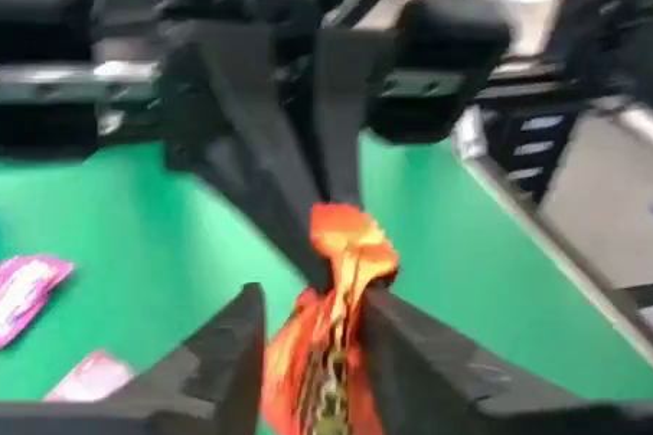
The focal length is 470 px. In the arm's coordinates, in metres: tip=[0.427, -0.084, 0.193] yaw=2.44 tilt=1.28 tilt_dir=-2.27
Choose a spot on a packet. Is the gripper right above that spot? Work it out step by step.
Packet: pixel (332, 342)
Where the gripper would land: (313, 304)
Error right in the picture ~ 0.003 m
Error up in the picture ~ -0.010 m
Picture right, in the arm's axes = (cos(yaw), sin(yaw)) = (cos(2.44), sin(2.44)) = (-0.764, 0.645)
Picture up, in the arm's axes = (-sin(yaw), cos(yaw)) = (-0.645, -0.764)
Move = error right * picture right + error up * picture up = 0.003 * (-0.764, 0.645) + (-0.010) * (-0.645, -0.764) = (0.004, 0.010) m
Goal = tip + move = (0.427, -0.084) + (0.004, 0.010) = (0.431, -0.074) m
Length of the move = sqrt(0.004**2 + 0.010**2) = 0.011 m
Lined up (within 0.02 m)? 0.011 < 0.02, so yes
